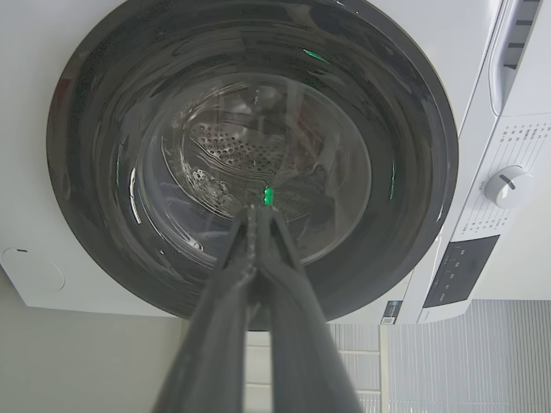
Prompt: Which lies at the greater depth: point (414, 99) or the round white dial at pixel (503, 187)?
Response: The round white dial at pixel (503, 187)

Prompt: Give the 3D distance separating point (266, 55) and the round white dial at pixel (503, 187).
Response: 372 millimetres

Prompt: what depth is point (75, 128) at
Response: 390 millimetres

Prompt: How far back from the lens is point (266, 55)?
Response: 349 millimetres

